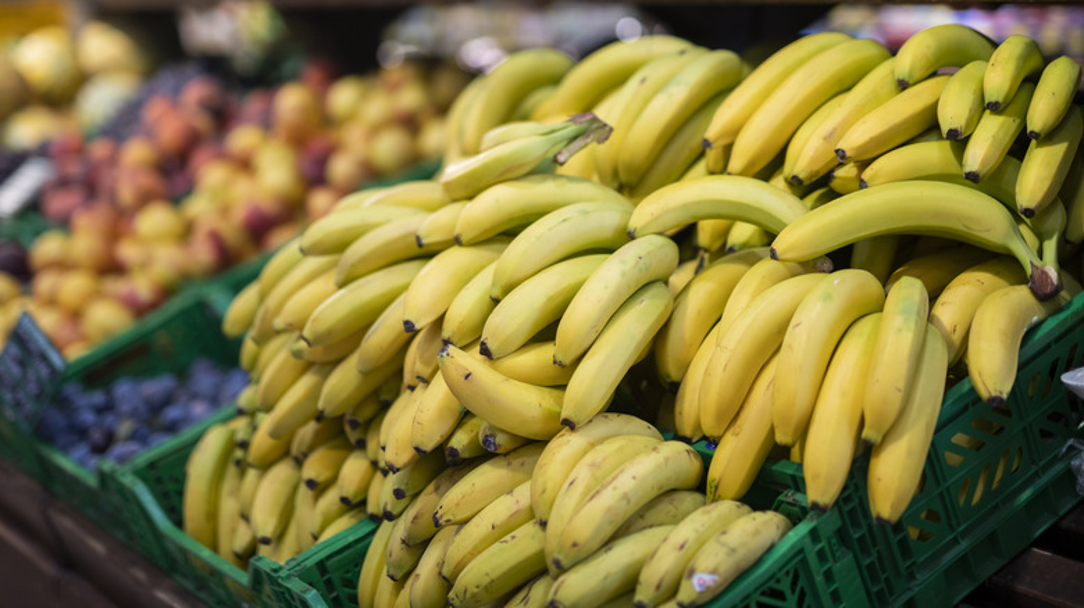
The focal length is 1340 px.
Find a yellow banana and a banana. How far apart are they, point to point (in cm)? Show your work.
Yellow banana: pixel (909, 436), depth ≈ 83.4 cm
Banana: pixel (913, 220), depth ≈ 90.7 cm
Gap across the image ≈ 14.2 cm
Depth gap = 90.7 - 83.4 = 7.3 cm
Distance = √(gap across the image² + depth gap²) = √(14.2² + 7.3²) = 16.0 cm
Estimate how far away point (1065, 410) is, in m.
0.93
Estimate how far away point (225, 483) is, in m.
1.18
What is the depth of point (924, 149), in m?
0.96
